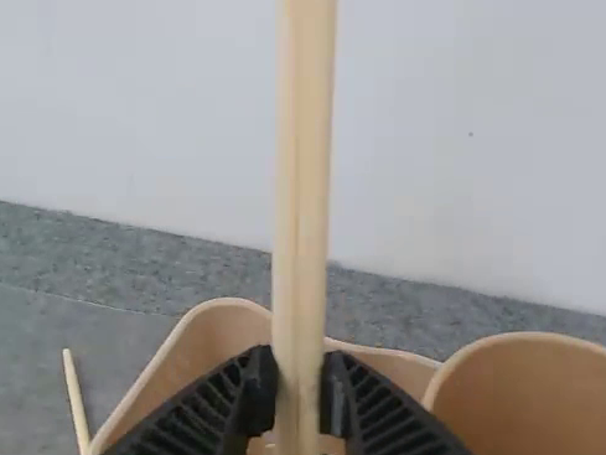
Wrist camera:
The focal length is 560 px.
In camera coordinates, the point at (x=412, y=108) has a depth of 15.0 in.
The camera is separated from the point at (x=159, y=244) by 17.1 in.
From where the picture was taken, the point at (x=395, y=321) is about 15.6 in away.
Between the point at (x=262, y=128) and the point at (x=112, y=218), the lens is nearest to the point at (x=262, y=128).
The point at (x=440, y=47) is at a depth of 14.1 in.
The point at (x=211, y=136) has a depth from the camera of 16.3 in.
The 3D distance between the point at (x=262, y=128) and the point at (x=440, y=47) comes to 5.2 in.
